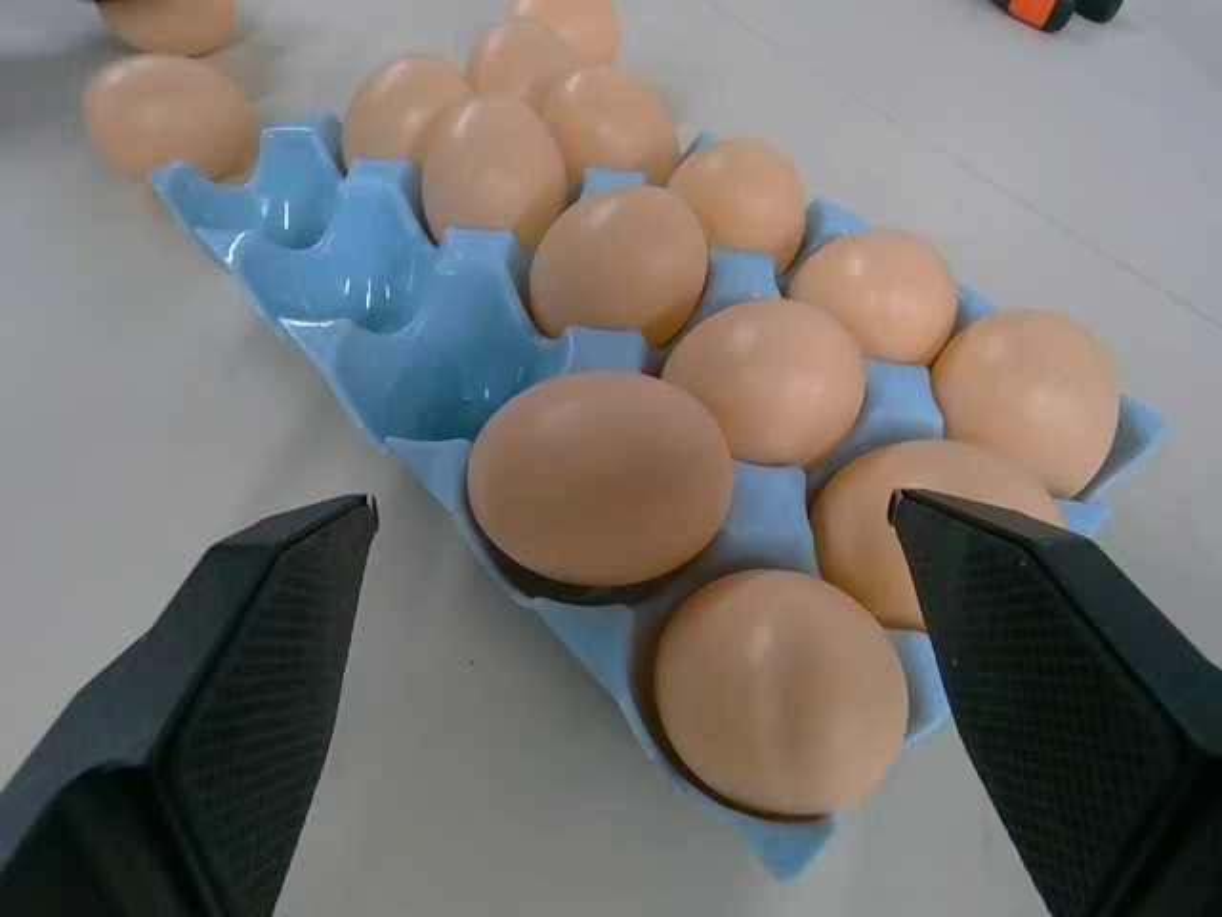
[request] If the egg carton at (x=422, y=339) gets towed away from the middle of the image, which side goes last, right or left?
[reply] right
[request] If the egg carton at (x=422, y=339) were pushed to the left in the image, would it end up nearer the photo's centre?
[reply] no
